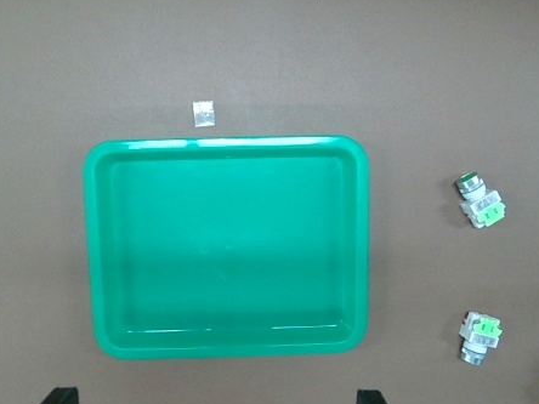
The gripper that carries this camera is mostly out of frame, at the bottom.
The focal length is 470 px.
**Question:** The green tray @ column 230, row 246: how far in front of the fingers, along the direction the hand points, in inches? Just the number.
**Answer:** 16.8

